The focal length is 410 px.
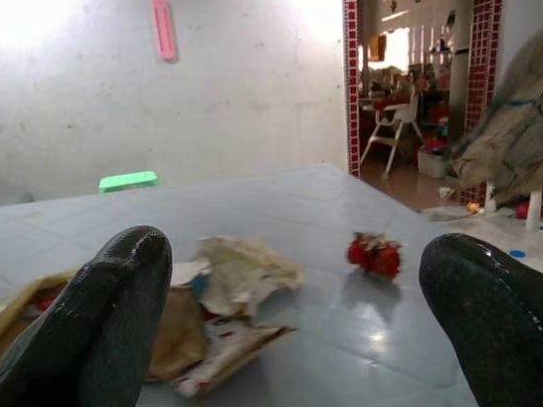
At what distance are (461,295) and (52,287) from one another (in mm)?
408

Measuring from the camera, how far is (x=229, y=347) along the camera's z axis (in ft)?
0.96

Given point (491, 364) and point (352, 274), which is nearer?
point (491, 364)

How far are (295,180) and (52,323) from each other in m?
0.83

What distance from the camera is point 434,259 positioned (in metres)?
0.10

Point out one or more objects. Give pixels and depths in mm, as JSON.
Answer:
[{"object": "small red crumpled wrapper", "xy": [374, 255], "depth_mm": 411}]

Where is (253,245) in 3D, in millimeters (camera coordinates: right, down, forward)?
(-19, 42, 411)

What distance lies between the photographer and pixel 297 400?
25.8cm

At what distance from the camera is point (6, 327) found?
0.33 metres

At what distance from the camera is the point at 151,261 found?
0.09 meters

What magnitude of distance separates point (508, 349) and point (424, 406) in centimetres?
20.7

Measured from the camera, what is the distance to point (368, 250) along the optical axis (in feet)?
1.36

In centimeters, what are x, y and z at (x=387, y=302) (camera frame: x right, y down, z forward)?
(10.6, 9.0, 36.5)

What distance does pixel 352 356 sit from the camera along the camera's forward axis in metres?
0.30

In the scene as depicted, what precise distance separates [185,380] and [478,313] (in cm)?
24.0

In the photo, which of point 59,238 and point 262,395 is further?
point 59,238

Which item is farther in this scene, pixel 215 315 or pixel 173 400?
pixel 215 315

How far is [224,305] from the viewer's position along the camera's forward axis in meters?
0.36
